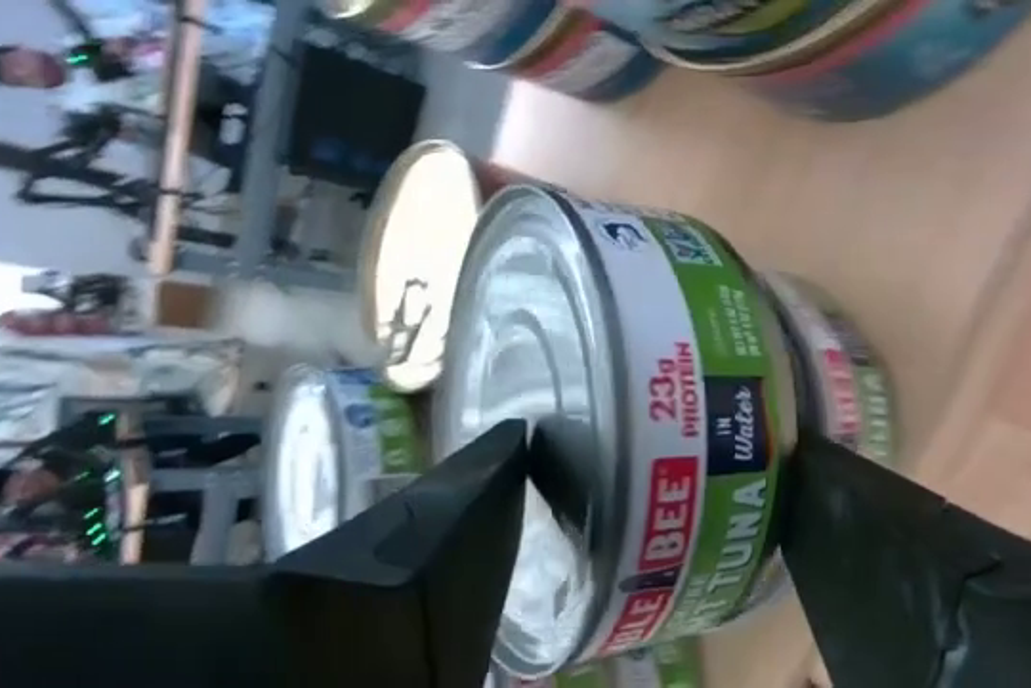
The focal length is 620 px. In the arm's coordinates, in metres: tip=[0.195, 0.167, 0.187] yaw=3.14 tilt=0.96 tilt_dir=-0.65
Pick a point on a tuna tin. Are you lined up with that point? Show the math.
Tuna tin: pixel (579, 58)
Going straight down, the gripper lands at: (644, 457)
Gap right in the picture ~ -0.043 m
Gap up in the picture ~ 0.111 m
Picture right, in the arm's axes = (cos(yaw), sin(yaw)) = (cos(3.14), sin(3.14)) = (-1.000, 0.002)
Picture up, in the arm's axes = (-sin(yaw), cos(yaw)) = (-0.002, -1.000)
Move = gap right * picture right + gap up * picture up = -0.043 * (-1.000, 0.002) + 0.111 * (-0.002, -1.000) = (0.043, -0.111) m
Goal = tip + move = (0.195, 0.167) + (0.043, -0.111) = (0.238, 0.056) m
Distance to move = sqrt(0.043**2 + (-0.111)**2) = 0.119 m
Lined up (within 0.02 m)? 0.119 >= 0.02, so no
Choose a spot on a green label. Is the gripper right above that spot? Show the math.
Green label: pixel (728, 314)
Going straight down, the gripper lands at: (644, 457)
Gap right in the picture ~ 0.022 m
Gap up in the picture ~ 0.021 m
Picture right, in the arm's axes = (cos(yaw), sin(yaw)) = (cos(3.14), sin(3.14)) = (-1.000, 0.002)
Picture up, in the arm's axes = (-sin(yaw), cos(yaw)) = (-0.002, -1.000)
Move = gap right * picture right + gap up * picture up = 0.022 * (-1.000, 0.002) + 0.021 * (-0.002, -1.000) = (-0.022, -0.021) m
Goal = tip + move = (0.195, 0.167) + (-0.022, -0.021) = (0.173, 0.146) m
Distance to move = sqrt((-0.022)**2 + (-0.021)**2) = 0.030 m
Lined up (within 0.02 m)? 0.030 >= 0.02, so no
